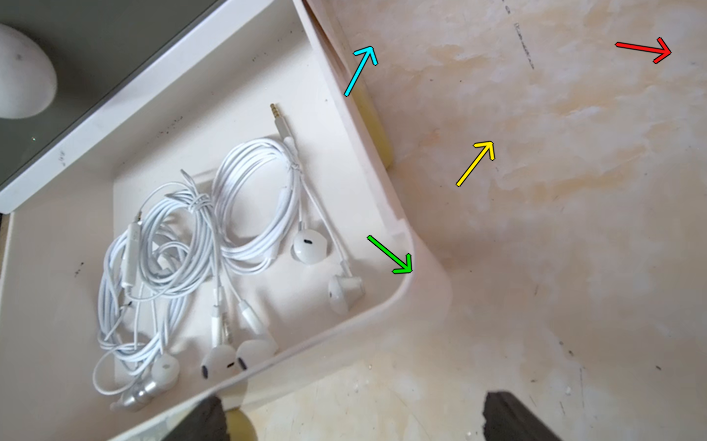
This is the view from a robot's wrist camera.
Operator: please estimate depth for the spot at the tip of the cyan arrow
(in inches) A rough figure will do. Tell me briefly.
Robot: It's about 12 inches away.
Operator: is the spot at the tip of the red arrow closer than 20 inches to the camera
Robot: Yes
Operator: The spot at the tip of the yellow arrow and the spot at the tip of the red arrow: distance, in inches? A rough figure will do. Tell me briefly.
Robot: They're about 4 inches apart.
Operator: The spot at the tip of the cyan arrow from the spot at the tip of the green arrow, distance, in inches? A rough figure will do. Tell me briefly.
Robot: 11 inches
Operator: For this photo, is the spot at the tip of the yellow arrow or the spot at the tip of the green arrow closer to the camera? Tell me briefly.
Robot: Going with the spot at the tip of the green arrow.
